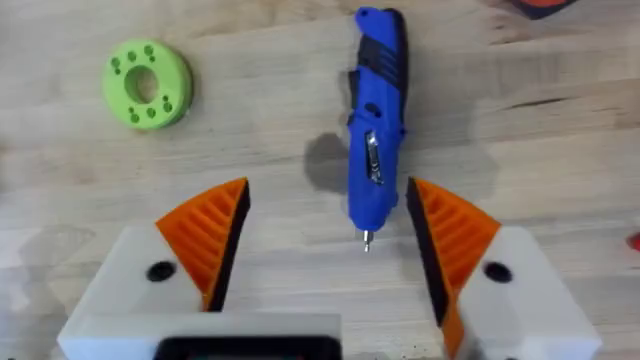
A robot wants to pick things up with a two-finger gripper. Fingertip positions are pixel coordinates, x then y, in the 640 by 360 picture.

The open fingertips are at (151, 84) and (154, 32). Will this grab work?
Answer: Yes

